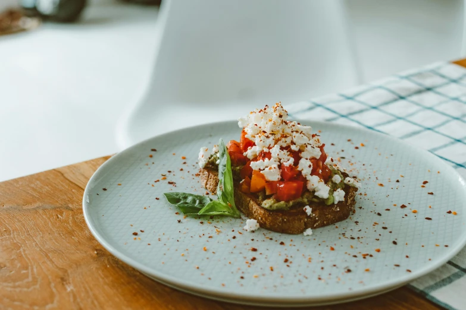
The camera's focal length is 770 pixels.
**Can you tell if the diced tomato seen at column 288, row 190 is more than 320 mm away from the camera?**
yes

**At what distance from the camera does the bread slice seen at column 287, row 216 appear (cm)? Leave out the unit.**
53.6

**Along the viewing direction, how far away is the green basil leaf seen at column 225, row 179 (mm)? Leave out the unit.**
563

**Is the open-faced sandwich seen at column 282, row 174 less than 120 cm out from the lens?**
yes

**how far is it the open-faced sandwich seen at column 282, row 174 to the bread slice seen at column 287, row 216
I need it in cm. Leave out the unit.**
3.2

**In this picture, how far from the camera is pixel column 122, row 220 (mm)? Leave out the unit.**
544

